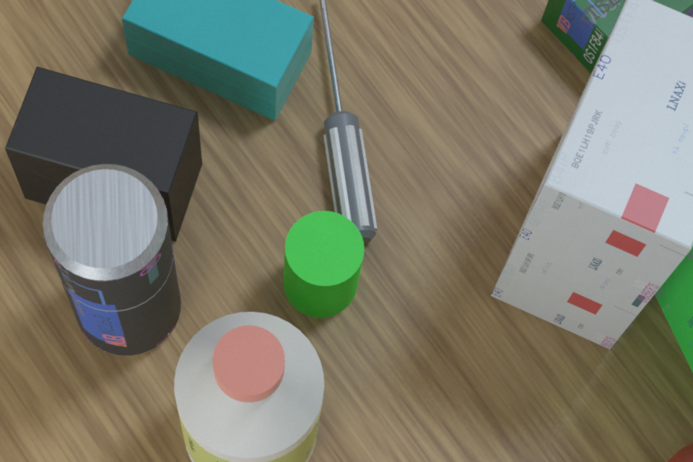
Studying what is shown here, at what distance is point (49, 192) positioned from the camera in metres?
0.79

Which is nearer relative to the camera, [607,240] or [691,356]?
[607,240]

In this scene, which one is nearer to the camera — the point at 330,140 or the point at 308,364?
the point at 308,364

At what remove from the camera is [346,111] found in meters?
0.82

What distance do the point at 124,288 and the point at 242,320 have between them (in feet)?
0.17

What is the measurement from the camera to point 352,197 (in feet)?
2.63

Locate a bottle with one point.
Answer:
[249,391]

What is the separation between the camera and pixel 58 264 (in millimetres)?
672

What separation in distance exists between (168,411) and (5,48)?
21.8 cm

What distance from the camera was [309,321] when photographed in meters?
0.80

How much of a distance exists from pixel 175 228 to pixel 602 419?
9.27 inches

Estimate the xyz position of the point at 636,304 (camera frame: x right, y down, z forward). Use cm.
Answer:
(13.5, 3.4, 73.2)

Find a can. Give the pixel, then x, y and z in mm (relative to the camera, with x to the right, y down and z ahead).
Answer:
(115, 258), at (-98, 11, 666)

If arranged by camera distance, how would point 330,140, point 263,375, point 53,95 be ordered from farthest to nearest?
point 330,140 > point 53,95 > point 263,375

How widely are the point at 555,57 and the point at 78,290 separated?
0.31 m

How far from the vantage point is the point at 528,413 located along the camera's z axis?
79.0cm

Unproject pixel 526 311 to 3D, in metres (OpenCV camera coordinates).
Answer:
(0.092, 0.041, 0.806)

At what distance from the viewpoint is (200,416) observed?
67.7cm

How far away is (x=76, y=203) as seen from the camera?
2.207 feet
